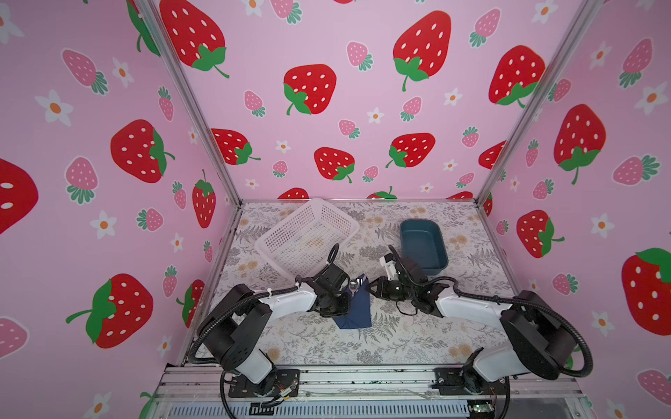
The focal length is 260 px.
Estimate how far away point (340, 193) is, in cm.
125.2
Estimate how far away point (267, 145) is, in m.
1.058
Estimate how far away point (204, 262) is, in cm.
101.3
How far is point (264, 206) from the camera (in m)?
1.222
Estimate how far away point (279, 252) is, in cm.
105.2
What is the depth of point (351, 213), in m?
1.198
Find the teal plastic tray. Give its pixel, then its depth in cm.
(423, 244), 110.8 cm
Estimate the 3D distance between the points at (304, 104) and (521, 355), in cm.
94.7
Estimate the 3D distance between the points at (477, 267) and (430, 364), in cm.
42.9
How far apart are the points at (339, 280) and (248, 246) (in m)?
0.516
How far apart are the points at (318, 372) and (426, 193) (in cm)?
90.9
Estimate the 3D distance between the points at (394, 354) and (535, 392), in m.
0.409
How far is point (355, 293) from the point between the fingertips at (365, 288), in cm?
8.8
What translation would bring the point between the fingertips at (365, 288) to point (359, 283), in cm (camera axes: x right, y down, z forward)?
-1.6, 0.6, 9.5
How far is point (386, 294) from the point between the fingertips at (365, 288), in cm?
10.3
